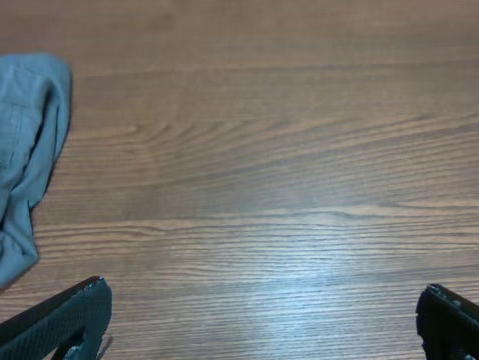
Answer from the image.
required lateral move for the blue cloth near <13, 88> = Left.
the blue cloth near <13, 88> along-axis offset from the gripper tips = 0.27m.
